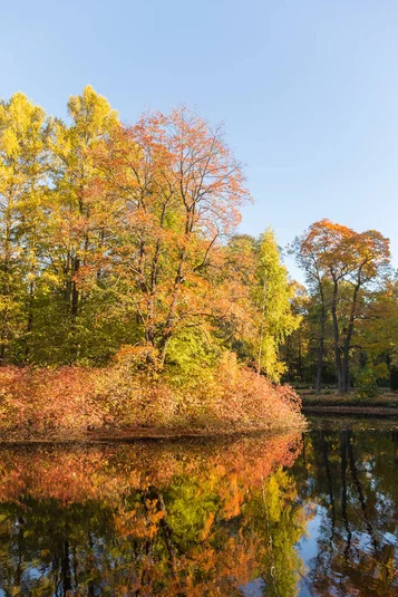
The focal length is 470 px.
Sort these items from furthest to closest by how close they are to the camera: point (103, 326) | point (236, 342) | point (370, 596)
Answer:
point (236, 342) → point (103, 326) → point (370, 596)

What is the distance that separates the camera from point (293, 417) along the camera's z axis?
22758 millimetres

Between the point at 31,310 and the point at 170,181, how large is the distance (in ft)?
30.3

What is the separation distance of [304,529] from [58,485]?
211 inches

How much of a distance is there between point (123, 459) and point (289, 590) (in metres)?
8.98

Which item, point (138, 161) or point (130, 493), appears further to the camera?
point (138, 161)

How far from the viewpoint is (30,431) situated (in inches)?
665

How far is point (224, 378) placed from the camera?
816 inches

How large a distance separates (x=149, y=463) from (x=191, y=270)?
31.4 feet

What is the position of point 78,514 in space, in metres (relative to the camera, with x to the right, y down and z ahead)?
(-2.09, 3.75, 7.99)

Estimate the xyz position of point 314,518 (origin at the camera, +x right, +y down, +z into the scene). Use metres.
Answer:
(2.03, 3.86, 8.17)

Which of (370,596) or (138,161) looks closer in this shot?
(370,596)

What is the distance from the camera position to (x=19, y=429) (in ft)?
55.0

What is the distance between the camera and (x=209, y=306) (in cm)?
1974

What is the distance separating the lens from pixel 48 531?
23.3 ft

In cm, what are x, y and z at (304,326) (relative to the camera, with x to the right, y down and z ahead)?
(1021, 269, 4510)

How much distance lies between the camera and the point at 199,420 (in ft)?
64.6

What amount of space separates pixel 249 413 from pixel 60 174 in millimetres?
15362

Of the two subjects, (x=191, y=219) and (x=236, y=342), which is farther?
(x=236, y=342)

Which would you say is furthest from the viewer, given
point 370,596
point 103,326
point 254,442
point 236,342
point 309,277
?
point 309,277

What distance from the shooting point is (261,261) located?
28.0 metres

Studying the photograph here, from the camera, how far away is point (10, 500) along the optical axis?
8.81m

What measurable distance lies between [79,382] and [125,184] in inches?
338
